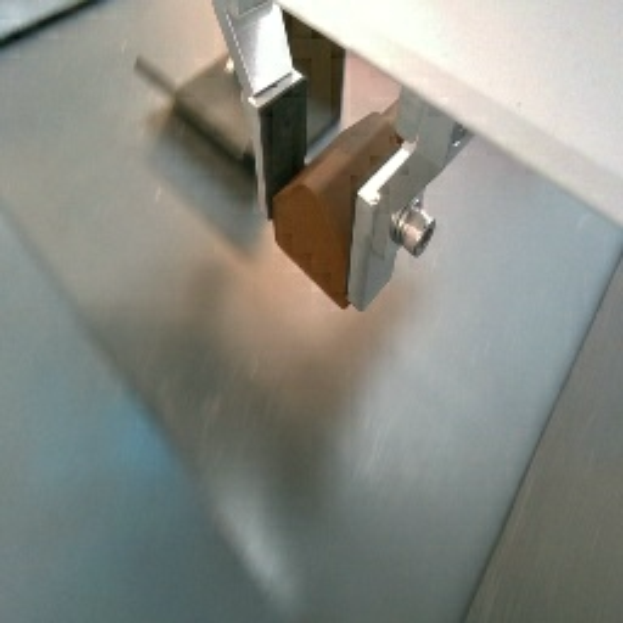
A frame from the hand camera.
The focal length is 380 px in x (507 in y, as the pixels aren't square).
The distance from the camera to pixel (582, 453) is 16.9 cm.
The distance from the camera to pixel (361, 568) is 16.9 cm.
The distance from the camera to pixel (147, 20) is 38.4 cm.
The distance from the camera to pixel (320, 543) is 17.3 cm.
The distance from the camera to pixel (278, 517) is 17.8 cm.
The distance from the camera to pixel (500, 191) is 27.8 cm.
